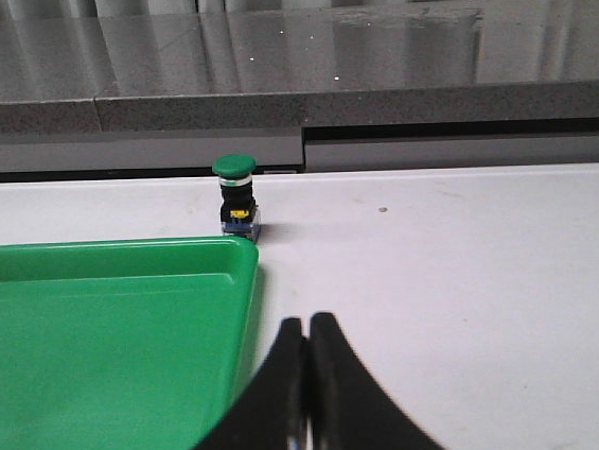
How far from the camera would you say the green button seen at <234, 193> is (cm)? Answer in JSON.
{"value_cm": 45.6}

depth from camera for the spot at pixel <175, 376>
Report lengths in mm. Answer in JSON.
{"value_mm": 347}

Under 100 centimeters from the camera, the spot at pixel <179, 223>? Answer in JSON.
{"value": true}

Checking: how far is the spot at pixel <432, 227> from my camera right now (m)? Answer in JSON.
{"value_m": 0.488}

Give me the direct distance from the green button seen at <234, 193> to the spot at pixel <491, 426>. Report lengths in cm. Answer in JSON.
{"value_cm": 26.7}

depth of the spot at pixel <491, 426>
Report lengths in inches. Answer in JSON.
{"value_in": 11.9}

